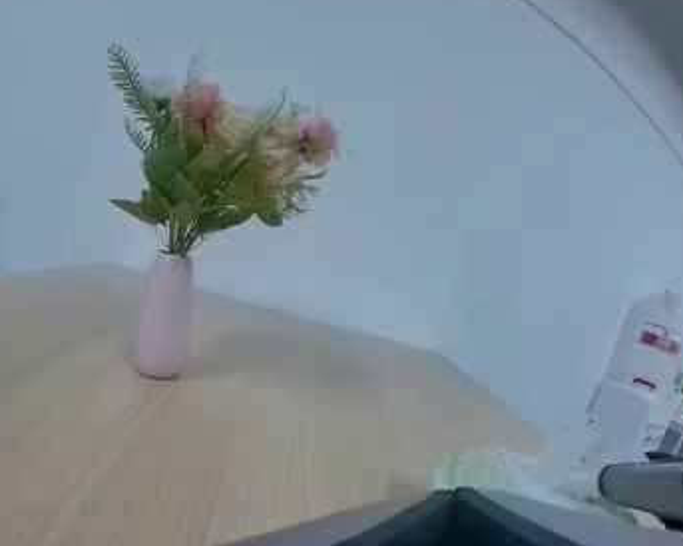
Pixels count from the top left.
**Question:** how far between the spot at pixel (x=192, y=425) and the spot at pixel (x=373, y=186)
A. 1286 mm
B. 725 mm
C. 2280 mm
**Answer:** B

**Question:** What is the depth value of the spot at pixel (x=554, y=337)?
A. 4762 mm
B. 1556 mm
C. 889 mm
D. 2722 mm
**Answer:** C

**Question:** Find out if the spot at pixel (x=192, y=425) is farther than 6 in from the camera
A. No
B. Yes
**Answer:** B

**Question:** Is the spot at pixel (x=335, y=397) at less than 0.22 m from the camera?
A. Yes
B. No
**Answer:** B

